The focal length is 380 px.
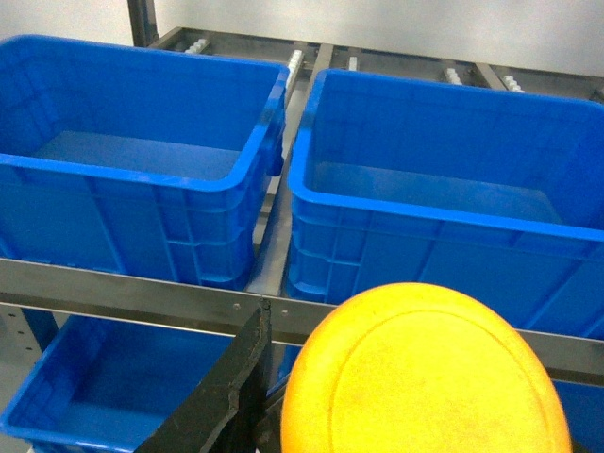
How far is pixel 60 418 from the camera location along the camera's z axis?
2.614 feet

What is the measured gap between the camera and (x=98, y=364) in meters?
0.891

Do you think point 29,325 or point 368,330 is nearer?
point 368,330

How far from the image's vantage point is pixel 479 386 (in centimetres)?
6.4

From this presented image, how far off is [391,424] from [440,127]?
60.5 centimetres

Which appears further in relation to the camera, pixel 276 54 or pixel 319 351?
pixel 276 54

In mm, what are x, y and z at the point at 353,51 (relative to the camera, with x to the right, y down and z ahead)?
(134, -547, 1111)

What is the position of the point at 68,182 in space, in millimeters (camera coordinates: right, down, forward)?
(-222, -50, 349)

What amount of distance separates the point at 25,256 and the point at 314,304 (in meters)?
0.343

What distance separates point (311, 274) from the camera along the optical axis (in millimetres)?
413

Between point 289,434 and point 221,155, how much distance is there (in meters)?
0.630

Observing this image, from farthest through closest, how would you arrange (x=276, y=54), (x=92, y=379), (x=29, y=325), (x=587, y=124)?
(x=276, y=54)
(x=92, y=379)
(x=29, y=325)
(x=587, y=124)

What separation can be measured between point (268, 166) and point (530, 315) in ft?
1.128

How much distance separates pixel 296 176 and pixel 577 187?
19.01 inches

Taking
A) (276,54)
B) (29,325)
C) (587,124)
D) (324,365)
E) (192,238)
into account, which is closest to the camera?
(324,365)

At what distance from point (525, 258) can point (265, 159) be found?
0.935 ft

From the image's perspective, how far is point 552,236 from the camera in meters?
0.323

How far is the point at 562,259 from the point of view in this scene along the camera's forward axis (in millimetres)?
348

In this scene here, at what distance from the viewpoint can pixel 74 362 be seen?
823mm

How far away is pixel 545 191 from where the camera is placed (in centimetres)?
64.3

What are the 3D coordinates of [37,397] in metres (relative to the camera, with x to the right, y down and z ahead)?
(-0.521, 0.311, 0.727)

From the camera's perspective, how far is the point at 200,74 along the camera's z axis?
57.9 cm

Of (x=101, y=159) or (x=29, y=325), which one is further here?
(x=29, y=325)
